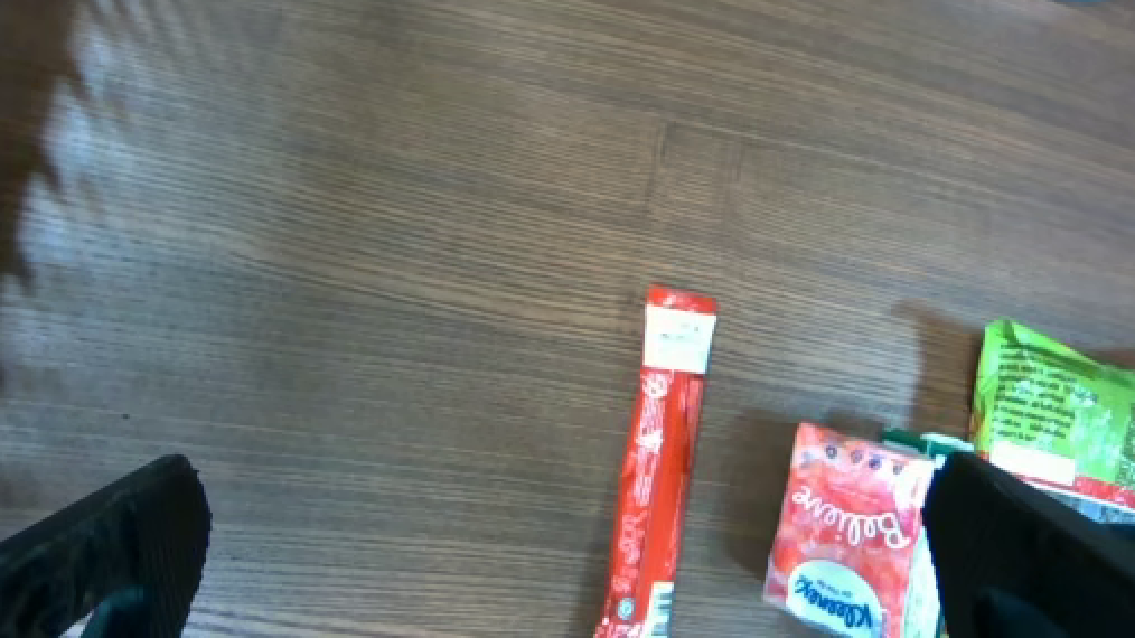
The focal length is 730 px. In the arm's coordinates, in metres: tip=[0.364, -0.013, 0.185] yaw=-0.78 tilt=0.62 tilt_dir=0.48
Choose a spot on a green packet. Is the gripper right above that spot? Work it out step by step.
Green packet: at (1084, 424)
Going straight down, the gripper lands at: (460, 384)
Offset right in the picture ≈ 0.271 m
Offset up in the picture ≈ -0.018 m
Picture right, in the arm's axes = (cos(yaw), sin(yaw)) = (cos(-0.78), sin(-0.78)) = (0.711, -0.703)
Picture up, in the arm's axes = (-sin(yaw), cos(yaw)) = (0.703, 0.711)
Move = offset right × picture right + offset up × picture up = 0.271 × (0.711, -0.703) + (-0.018) × (0.703, 0.711) = (0.180, -0.203) m
Target = tip + move = (0.364, -0.013) + (0.180, -0.203) = (0.544, -0.216) m
Length of the move = √(0.180² + (-0.203)²) = 0.271 m
Lined up (within 0.02 m)? 0.271 ≥ 0.02, so no
